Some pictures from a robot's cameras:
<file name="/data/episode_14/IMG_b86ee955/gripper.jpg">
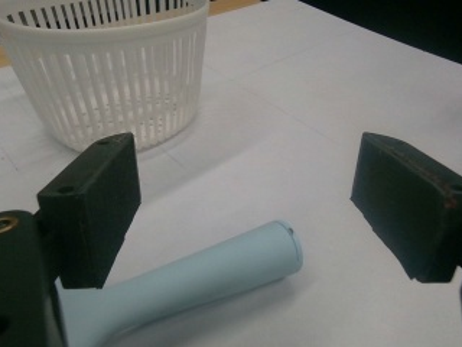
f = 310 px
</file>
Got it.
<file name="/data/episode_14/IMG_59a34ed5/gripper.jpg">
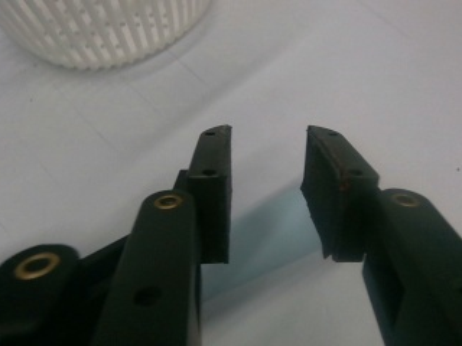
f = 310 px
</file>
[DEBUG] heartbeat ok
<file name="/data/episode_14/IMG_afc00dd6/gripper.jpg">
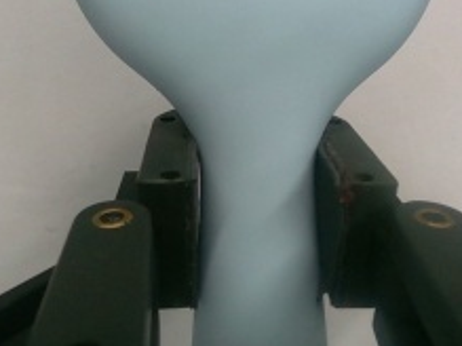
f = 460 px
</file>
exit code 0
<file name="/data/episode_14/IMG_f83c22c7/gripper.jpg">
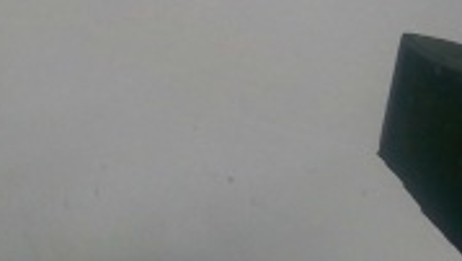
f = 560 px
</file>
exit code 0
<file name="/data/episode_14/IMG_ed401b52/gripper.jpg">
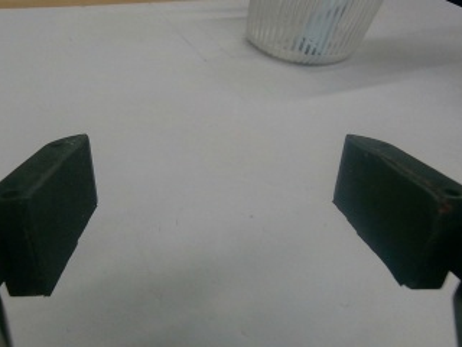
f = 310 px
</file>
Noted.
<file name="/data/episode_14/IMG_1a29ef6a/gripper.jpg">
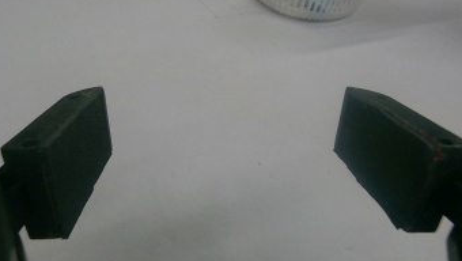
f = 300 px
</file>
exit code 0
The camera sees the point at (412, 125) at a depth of 0.080 m.
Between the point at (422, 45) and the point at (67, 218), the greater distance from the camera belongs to the point at (422, 45).
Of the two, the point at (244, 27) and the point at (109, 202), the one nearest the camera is the point at (109, 202).
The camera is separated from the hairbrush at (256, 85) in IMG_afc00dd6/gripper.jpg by 0.082 m.
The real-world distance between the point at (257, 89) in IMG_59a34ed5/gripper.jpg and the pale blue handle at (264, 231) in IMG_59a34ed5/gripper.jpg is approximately 0.080 m.
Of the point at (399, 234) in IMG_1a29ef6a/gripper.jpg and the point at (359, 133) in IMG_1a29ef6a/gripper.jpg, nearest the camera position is the point at (359, 133) in IMG_1a29ef6a/gripper.jpg.
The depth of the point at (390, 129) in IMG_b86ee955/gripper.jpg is 0.297 m.
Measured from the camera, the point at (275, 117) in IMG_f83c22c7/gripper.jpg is 0.202 m away.
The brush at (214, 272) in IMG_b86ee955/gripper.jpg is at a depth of 0.148 m.
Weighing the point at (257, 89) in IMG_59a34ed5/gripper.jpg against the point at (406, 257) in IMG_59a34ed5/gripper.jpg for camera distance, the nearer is the point at (406, 257) in IMG_59a34ed5/gripper.jpg.
